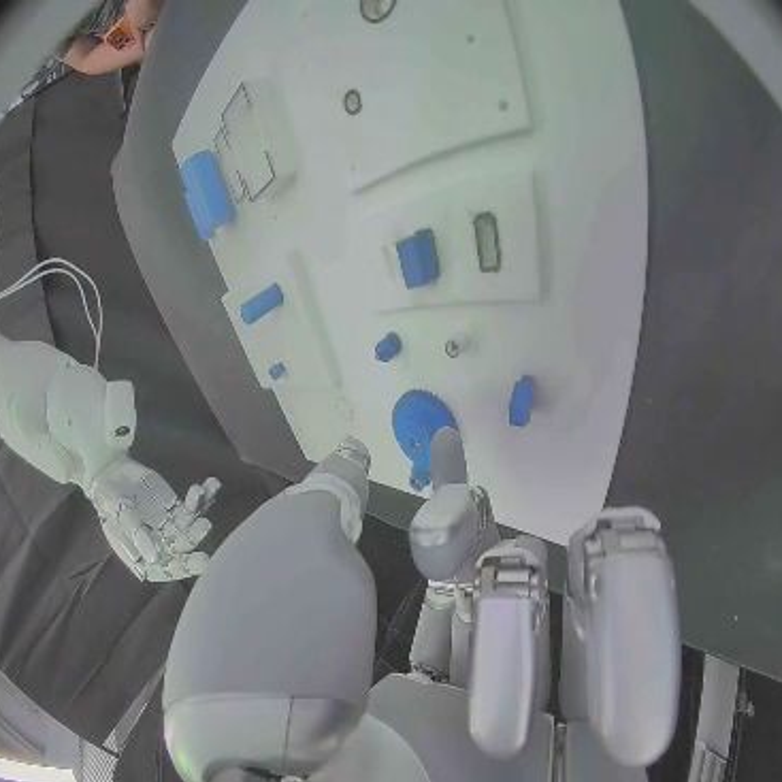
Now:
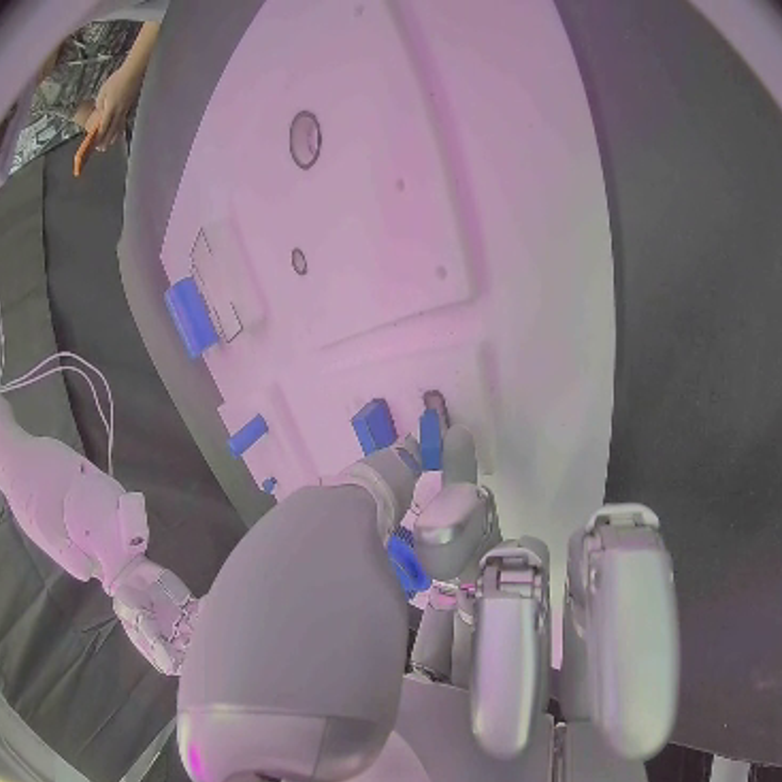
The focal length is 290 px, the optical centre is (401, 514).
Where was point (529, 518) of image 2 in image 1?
[568, 355]
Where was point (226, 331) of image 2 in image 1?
[252, 187]
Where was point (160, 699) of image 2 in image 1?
[147, 647]
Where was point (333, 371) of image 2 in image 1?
[371, 215]
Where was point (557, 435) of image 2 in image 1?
[600, 261]
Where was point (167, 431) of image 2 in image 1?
[153, 364]
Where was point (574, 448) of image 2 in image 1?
[615, 274]
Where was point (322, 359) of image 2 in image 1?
[360, 204]
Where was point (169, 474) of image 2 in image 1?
[155, 409]
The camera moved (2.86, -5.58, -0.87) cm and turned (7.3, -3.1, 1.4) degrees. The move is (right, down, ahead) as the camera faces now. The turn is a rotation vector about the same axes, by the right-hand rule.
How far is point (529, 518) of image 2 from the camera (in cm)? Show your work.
Match in image 1: (568, 355)
Lens distortion: too large to triangulate
Depth by eye ≈ 14.5 cm
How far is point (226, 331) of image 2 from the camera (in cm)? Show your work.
Match in image 1: (252, 187)
Lens distortion: too large to triangulate
Depth by eye ≈ 18.2 cm
